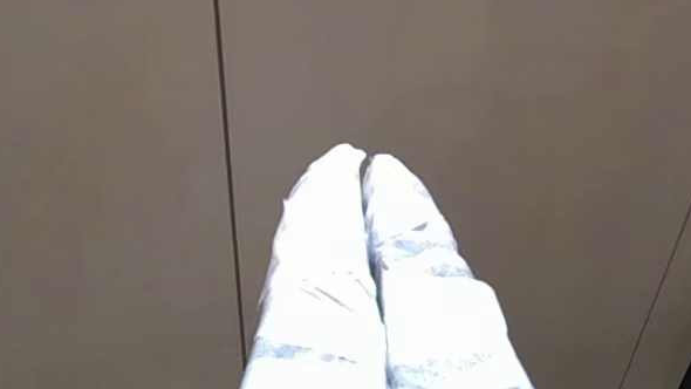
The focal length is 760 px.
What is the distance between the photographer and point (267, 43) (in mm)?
690

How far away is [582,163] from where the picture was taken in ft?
2.44

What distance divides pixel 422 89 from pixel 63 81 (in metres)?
0.34

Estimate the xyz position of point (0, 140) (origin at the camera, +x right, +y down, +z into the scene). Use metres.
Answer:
(-0.349, -0.055, 0.753)

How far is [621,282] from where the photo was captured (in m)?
0.81

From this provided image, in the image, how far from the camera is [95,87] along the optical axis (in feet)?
2.34

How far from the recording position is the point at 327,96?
0.70 m

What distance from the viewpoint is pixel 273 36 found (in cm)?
68.7

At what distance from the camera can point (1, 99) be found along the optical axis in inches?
28.59

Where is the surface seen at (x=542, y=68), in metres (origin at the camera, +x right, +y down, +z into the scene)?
(0.171, -0.109, 0.686)

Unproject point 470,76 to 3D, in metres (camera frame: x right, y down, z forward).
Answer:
(0.109, -0.104, 0.691)

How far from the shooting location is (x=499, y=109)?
2.306 ft

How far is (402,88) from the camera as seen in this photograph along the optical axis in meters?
0.69
